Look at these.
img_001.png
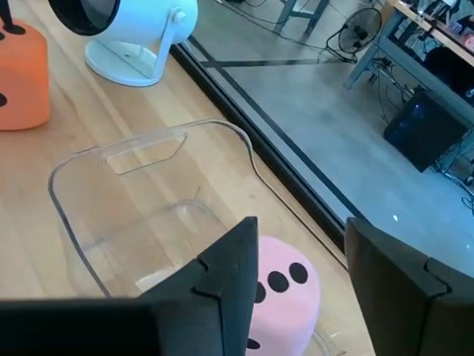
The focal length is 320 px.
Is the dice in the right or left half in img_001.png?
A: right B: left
B: left
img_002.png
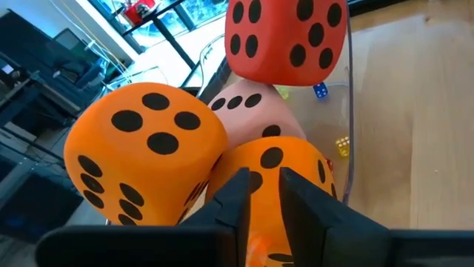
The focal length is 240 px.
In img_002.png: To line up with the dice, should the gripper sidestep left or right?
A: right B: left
B: left
